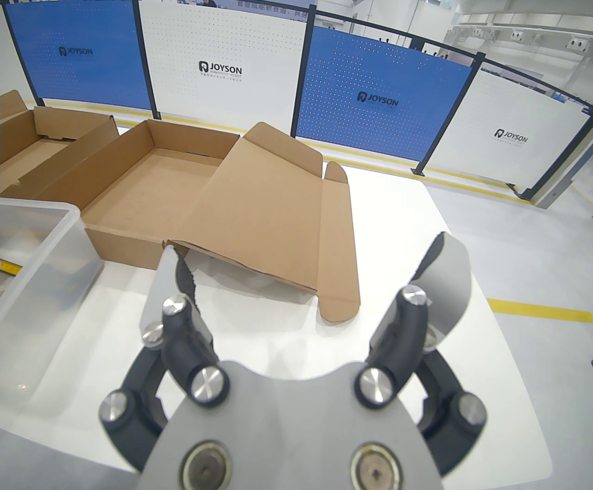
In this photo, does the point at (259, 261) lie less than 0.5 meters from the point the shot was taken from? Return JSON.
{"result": true}
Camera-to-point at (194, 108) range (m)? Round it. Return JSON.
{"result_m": 2.2}
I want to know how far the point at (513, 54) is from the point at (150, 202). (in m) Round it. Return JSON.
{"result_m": 3.7}
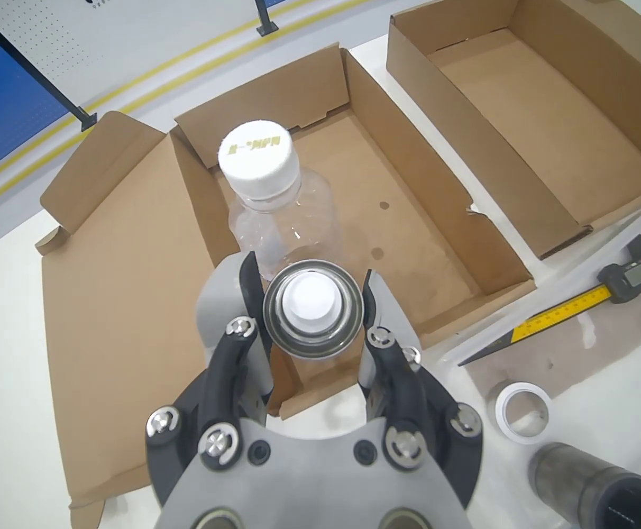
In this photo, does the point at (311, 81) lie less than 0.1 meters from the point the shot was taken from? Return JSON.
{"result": false}
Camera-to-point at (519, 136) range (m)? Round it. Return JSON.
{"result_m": 0.3}
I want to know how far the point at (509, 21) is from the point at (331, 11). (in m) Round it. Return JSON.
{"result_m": 2.0}
